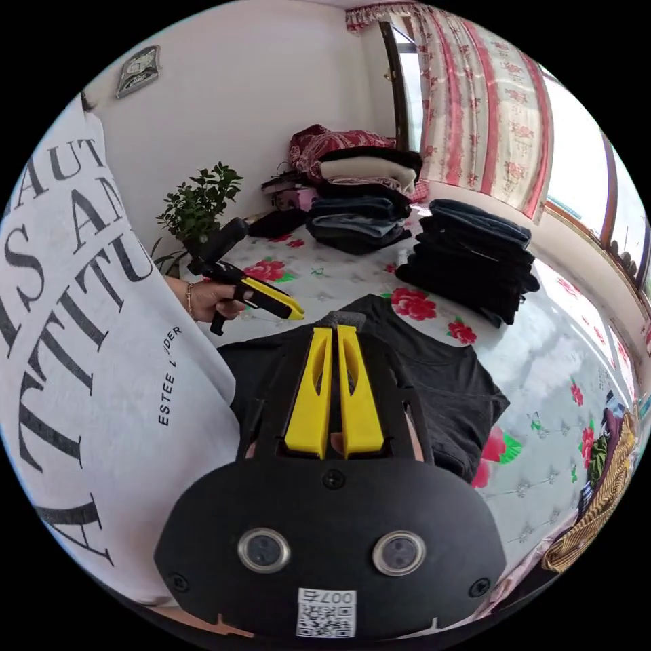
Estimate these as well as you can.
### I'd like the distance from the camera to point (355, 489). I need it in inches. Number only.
1.6

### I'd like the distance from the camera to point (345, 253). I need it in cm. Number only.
80.1

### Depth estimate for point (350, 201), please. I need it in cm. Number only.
64.8

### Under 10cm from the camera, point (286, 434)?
Yes.

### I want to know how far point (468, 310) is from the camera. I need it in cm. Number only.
51.5

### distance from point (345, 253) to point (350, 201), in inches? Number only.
8.9

